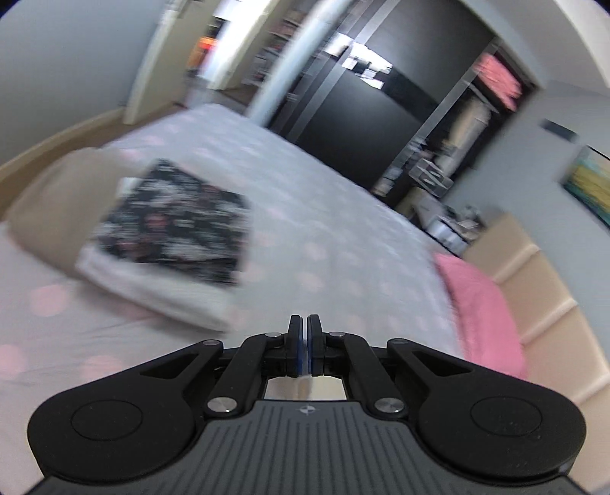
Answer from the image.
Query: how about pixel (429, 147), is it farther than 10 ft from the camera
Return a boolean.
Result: false
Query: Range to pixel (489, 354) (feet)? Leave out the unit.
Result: 3.2
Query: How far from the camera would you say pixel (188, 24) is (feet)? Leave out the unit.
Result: 4.6
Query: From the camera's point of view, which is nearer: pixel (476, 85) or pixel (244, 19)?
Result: pixel (476, 85)
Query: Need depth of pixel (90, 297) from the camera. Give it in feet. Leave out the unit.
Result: 1.3
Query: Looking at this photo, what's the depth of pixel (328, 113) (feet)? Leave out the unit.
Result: 7.4
